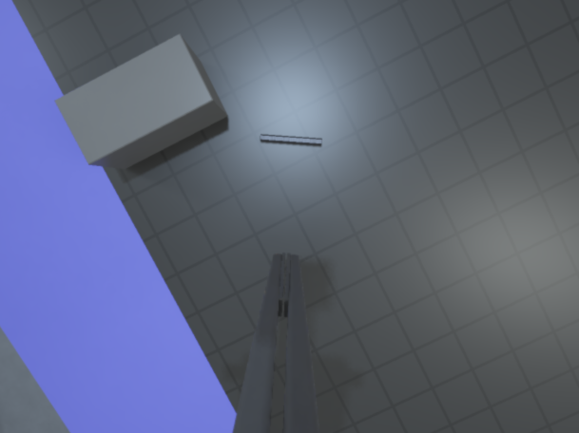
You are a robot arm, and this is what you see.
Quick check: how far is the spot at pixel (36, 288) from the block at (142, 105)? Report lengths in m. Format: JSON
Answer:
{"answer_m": 0.177}
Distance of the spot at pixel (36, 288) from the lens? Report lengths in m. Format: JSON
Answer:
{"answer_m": 0.261}
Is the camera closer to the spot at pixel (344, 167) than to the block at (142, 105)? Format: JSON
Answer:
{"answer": false}
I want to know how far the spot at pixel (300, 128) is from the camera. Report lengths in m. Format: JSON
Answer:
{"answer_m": 0.245}
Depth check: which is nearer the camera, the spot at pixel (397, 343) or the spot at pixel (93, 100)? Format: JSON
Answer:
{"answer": "spot at pixel (93, 100)"}
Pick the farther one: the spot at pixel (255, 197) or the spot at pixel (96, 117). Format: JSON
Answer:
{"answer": "spot at pixel (255, 197)"}
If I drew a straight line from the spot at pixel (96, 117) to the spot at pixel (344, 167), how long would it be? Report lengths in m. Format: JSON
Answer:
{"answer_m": 0.169}
